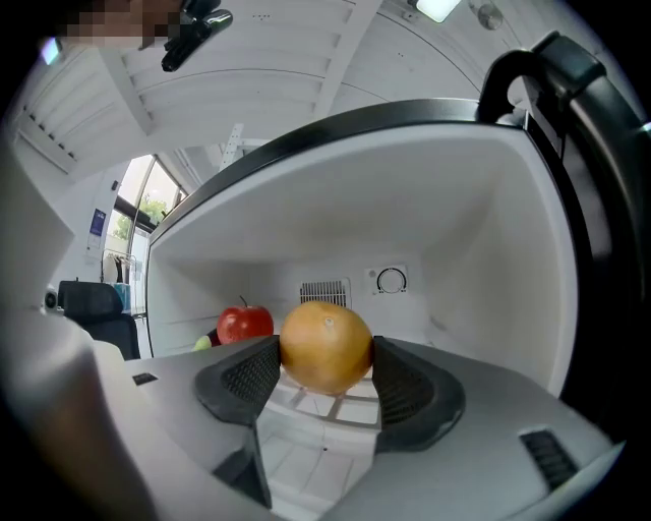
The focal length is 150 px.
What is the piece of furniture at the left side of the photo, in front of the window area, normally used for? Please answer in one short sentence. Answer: It is normally used for sitting on.
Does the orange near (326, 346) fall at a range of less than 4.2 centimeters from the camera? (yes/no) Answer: No
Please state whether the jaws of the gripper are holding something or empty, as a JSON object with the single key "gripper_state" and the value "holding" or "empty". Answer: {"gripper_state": "holding"}
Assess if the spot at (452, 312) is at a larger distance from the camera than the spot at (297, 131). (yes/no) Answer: Yes
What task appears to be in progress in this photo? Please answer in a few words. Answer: Handling fruit with a gripper.
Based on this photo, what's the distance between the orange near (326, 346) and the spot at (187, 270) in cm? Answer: About 25.7 centimeters
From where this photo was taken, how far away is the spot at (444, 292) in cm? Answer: About 14.3 centimeters
